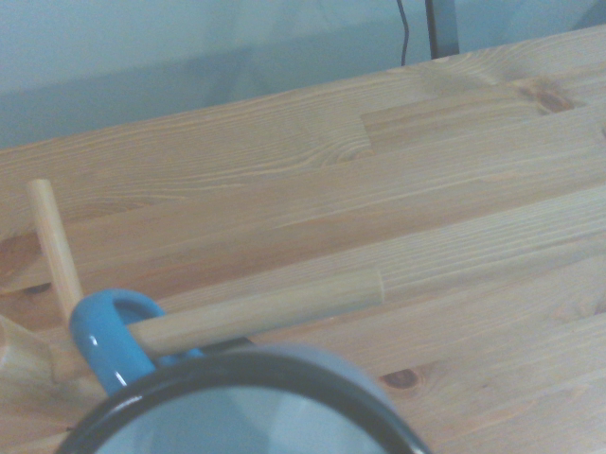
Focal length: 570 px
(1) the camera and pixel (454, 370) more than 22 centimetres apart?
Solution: Yes.
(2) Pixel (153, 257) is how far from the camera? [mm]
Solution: ~469 millimetres.
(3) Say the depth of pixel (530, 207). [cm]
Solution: ~50.0 centimetres.
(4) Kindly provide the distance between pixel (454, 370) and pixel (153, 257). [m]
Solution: ~0.254 metres.
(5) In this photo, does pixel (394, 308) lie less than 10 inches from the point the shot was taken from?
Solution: No.
